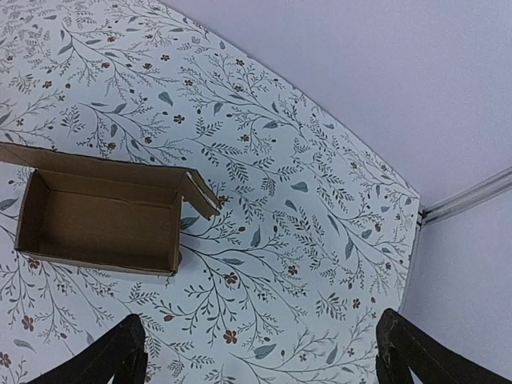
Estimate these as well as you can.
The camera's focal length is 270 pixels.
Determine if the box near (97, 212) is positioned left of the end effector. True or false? true
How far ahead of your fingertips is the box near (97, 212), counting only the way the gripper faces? About 7.7 in along the axis.
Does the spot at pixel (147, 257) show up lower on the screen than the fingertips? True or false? False.
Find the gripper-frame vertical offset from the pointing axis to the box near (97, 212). Move 2.4 in down.
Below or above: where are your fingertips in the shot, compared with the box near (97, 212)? The fingertips appear below the box near (97, 212) in the shot.
